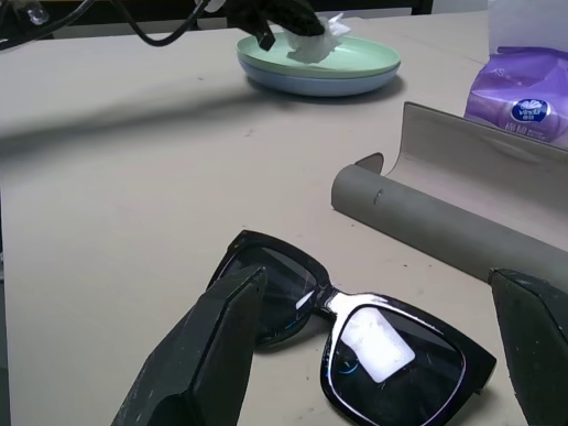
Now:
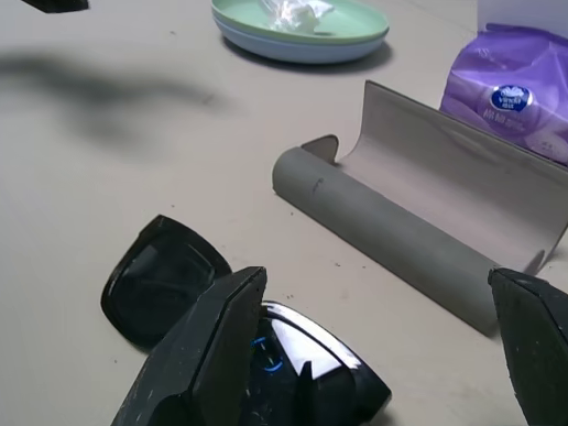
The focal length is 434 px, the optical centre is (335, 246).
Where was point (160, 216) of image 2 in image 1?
[244, 231]
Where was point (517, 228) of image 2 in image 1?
[561, 222]
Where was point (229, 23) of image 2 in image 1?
[255, 64]
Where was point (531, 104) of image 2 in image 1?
[549, 113]
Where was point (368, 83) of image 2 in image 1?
[407, 104]
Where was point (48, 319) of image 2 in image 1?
[158, 329]
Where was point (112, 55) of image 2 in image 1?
[151, 101]
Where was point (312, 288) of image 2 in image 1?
[389, 287]
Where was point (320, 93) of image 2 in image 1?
[349, 120]
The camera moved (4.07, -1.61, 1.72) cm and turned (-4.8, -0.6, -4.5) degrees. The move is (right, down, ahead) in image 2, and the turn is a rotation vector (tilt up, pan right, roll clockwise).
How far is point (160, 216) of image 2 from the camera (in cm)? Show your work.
In image 1: (244, 231)
Lens distortion: small
With the camera's turn undone = (244, 231) rotated by (4.8, 0.6, 4.5) degrees = (251, 188)
Disparity in x = 251 − 160 = 91 px
Pixels from centre = 251 − 335 = -84 px
Depth = (focal length × move right − pixels from centre × move ahead) / disparity = (434 × 4.07 − (-84) × 1.72) / 91 = (1766.38 − (-144.48)) / 91 = 1910.86 / 91 = 21.0 cm
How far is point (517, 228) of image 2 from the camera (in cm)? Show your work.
In image 1: (561, 222)
Lens distortion: small
With the camera's turn undone = (561, 222) rotated by (4.8, 0.6, 4.5) degrees = (571, 203)
Disparity in x = 571 − 517 = 54 px
Pixels from centre = 571 − 335 = 236 px
Depth = (focal length × move right − pixels from centre × move ahead) / disparity = (434 × 4.07 − 236 × 1.72) / 54 = (1766.38 − 405.92) / 54 = 1360.46 / 54 = 25.2 cm
